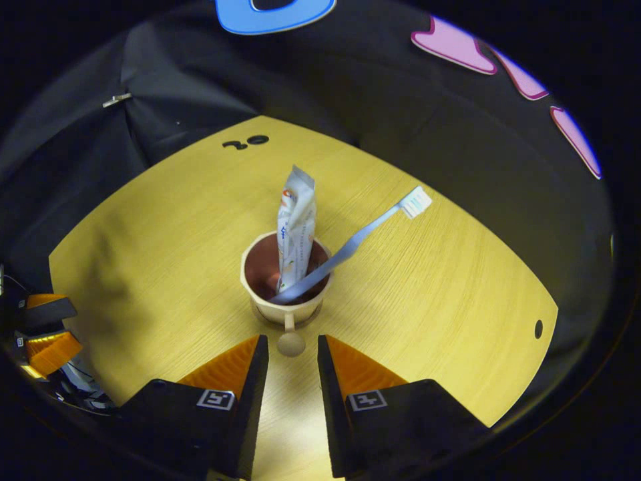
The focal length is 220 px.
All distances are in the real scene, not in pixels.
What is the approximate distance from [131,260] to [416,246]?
481 mm

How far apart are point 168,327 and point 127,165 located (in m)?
0.792

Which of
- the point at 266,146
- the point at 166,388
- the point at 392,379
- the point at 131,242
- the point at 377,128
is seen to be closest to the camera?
the point at 166,388

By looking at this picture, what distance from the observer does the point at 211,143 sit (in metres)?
0.461

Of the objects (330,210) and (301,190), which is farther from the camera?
(330,210)

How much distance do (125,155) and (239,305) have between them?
0.822 m

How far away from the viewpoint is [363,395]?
6.5cm

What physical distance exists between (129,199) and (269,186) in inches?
13.22

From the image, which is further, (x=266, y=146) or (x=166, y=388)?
(x=266, y=146)

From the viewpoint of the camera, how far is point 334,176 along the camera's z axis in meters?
0.403

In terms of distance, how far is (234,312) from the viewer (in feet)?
0.798

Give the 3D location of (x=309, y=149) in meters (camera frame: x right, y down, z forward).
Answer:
(-0.019, -0.237, 0.452)

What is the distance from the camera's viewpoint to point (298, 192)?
0.151 m

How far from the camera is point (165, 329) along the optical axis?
8.31 inches

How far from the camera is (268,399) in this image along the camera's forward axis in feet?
0.600

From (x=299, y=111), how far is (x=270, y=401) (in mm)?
640

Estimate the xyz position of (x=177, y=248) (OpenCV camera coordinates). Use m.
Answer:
(-0.222, 0.014, 0.283)

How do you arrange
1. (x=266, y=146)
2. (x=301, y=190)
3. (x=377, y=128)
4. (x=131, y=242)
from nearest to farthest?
(x=301, y=190), (x=131, y=242), (x=377, y=128), (x=266, y=146)

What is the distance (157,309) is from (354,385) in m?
0.288

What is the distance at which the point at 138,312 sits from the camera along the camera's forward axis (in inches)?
8.41

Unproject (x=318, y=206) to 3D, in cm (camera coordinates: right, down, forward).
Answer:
(-0.2, -6.3, 35.3)

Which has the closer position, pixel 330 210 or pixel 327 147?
pixel 330 210

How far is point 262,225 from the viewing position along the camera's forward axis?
0.322 m
